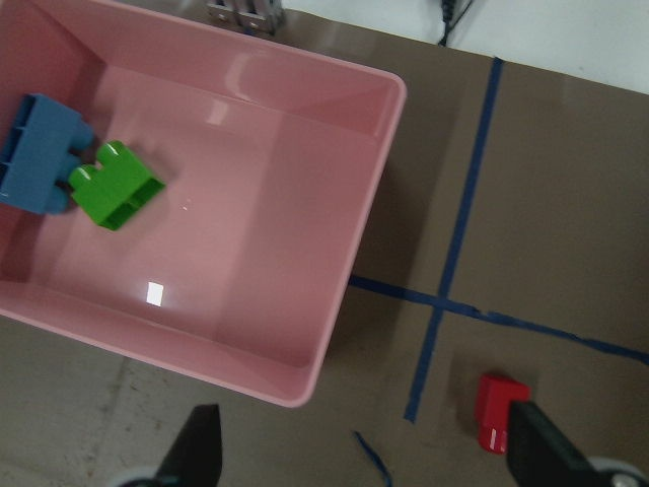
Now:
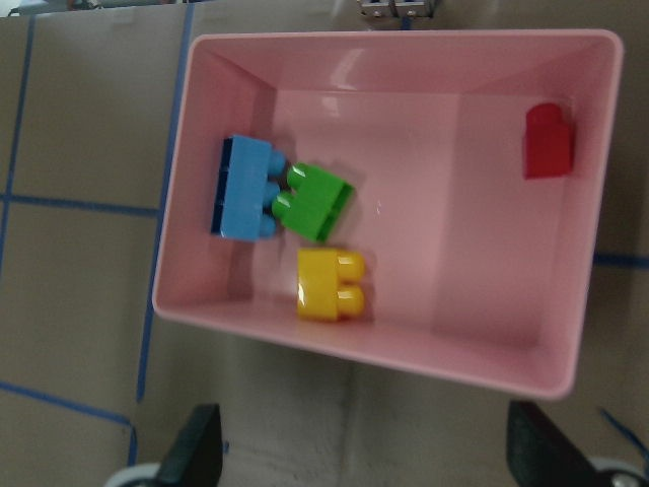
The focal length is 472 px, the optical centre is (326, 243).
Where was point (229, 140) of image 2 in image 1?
[31, 98]
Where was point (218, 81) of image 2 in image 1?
[32, 36]
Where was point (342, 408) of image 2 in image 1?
[103, 411]
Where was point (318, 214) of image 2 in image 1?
[115, 198]
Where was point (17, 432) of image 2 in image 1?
out of view
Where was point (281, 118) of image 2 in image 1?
[105, 93]
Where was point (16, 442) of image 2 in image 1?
out of view
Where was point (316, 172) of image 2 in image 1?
[127, 157]
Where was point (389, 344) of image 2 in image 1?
[155, 342]
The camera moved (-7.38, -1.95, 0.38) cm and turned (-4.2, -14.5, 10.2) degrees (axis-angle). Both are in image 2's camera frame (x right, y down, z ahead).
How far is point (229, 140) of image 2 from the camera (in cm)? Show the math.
In image 1: (31, 98)
Lens distortion: small
With the camera's turn undone = (31, 98) rotated by (4.2, 14.5, -10.2) degrees = (152, 119)
Parallax in x = 152 - 229 = -77 px
Pixels from centre = 152 - 326 = -174 px
Depth = (focal length * move right - pixels from centre * move ahead) / parallax = (472 * (-7.38) - (-174) * 0.38) / (-77) = (-3483.36 - (-66.12)) / (-77) = -3417.24 / (-77) = 44.4 cm
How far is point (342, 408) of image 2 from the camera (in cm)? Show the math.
In image 1: (103, 411)
Lens distortion: small
With the camera's turn undone = (103, 411) rotated by (4.2, 14.5, -10.2) degrees = (265, 386)
Parallax in x = 265 - 342 = -77 px
Pixels from centre = 265 - 326 = -61 px
Depth = (focal length * move right - pixels from centre * move ahead) / parallax = (472 * (-7.38) - (-61) * 0.38) / (-77) = (-3483.36 - (-23.18)) / (-77) = -3460.18 / (-77) = 44.9 cm
